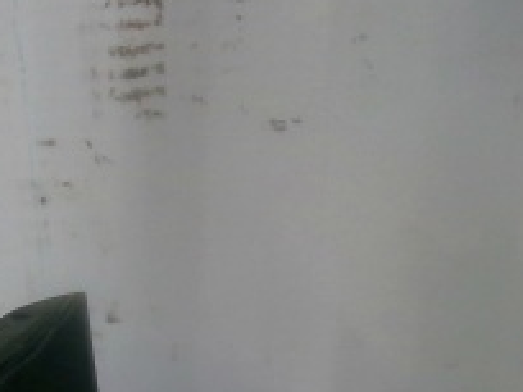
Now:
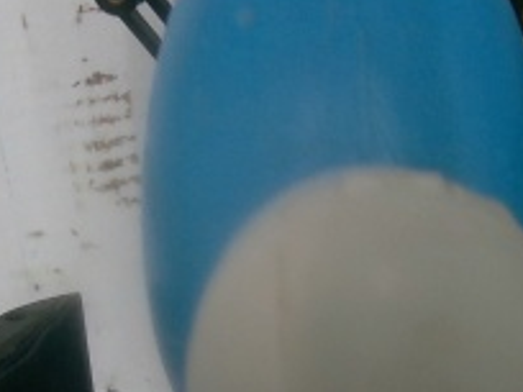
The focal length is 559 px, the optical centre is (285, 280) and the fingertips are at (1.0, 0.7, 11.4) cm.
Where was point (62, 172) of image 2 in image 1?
[82, 78]
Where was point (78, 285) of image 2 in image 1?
[87, 202]
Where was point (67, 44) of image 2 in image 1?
out of view
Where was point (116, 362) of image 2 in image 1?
[119, 286]
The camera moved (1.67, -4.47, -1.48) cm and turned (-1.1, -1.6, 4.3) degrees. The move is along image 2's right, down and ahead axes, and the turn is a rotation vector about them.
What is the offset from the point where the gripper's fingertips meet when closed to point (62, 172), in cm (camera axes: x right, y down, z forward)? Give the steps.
In image 1: (82, 78)
Lens distortion: small
With the camera's turn undone = (82, 78) rotated by (1.1, 1.6, -4.3) degrees = (83, 83)
Disparity in y = 83 - 172 = -89 px
Pixels from centre = 83 - 280 = -197 px
Depth = (focal length × move down - pixels from centre × move ahead) / disparity = (559 × (-4.47) - (-197) × (-1.48)) / (-89) = (-2498.73 - 291.56) / (-89) = -2790.29 / (-89) = 31.4 cm
Right of the camera = (x - centre x) × depth / focal length = (62 - 285) × 31.4 / 559 = -12.5 cm
Down from the camera = (y - centre y) × depth / focal length = (172 - 280) × 31.4 / 559 = -6.1 cm
Offset = (right, down, depth) - fingertips = (-12.5, -6.1, 31.4) - (1.0, 0.7, 11.4) = (-13.5, -6.8, 20.0) cm
Would closing now pinch that exact spot? no
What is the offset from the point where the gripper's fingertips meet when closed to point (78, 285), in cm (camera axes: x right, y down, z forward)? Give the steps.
In image 1: (87, 202)
Lens distortion: small
With the camera's turn undone = (87, 202) rotated by (1.1, 1.6, -4.3) degrees = (98, 206)
Disparity in y = 206 - 285 = -79 px
Pixels from centre = 206 - 280 = -74 px
Depth = (focal length × move down - pixels from centre × move ahead) / disparity = (559 × (-4.47) - (-74) × (-1.48)) / (-79) = (-2498.73 - 109.52) / (-79) = -2608.25 / (-79) = 33.0 cm
Right of the camera = (x - centre x) × depth / focal length = (78 - 285) × 33.0 / 559 = -12.2 cm
Down from the camera = (y - centre y) × depth / focal length = (285 - 280) × 33.0 / 559 = 0.3 cm
Offset = (right, down, depth) - fingertips = (-12.2, 0.3, 33.0) - (1.0, 0.7, 11.4) = (-13.2, -0.4, 21.6) cm
Would closing now pinch that exact spot? no
